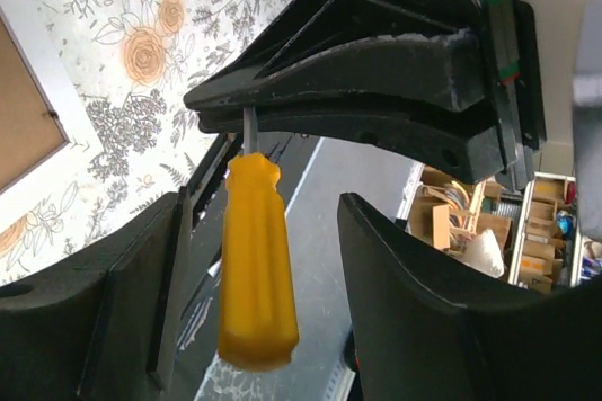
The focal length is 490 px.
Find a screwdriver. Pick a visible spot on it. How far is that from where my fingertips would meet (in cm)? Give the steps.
Where the fingertips would meet: at (264, 197), depth ≈ 14.9 cm
Screwdriver: at (257, 339), depth ≈ 9.8 cm
Forward = object depth − fingertip depth = 9.8 − 14.9 = -5.1 cm
Right of the fingertips ≈ -0.1 cm
Down from the fingertips ≈ 2.3 cm
Total distance = √(forward² + right² + down²) = √((-5.1)² + (-0.1)² + 2.3²) = 5.6 cm
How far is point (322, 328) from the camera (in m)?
0.685
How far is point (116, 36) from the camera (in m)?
0.324
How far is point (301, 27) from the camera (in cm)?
21.2
